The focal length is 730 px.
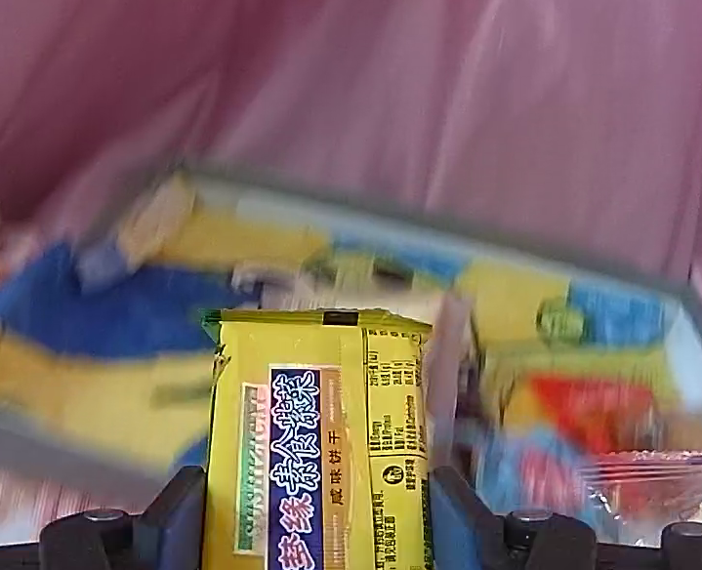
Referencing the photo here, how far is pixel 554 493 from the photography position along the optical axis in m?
0.258

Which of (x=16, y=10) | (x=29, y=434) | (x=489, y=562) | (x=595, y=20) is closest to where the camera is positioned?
(x=489, y=562)

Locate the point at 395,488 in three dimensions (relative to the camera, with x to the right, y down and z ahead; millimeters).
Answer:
(9, 40, 140)

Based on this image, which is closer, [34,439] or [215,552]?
[215,552]

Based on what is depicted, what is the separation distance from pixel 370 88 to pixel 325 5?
6.5 cm

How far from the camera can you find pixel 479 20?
0.396m

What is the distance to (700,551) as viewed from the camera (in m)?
0.085

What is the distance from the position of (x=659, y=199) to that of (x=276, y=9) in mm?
282

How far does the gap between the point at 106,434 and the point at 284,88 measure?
0.270 metres

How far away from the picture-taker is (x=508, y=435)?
267mm

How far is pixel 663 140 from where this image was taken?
405mm

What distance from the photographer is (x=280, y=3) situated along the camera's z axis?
476 millimetres

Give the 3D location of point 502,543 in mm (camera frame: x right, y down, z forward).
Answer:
(24, 40, 106)

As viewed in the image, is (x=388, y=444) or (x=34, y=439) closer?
(x=388, y=444)

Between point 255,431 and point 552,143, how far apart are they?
1.081ft

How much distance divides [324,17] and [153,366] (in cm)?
26.3

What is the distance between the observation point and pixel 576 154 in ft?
1.381

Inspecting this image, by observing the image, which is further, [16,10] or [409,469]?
[16,10]

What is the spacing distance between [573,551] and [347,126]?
0.408 m

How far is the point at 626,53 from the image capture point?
38.4 centimetres

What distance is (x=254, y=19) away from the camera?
48.3 cm

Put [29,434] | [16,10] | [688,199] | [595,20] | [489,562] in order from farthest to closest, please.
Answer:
[688,199] → [595,20] → [16,10] → [29,434] → [489,562]

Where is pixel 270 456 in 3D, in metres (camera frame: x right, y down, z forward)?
(-0.016, 0.034, 0.142)
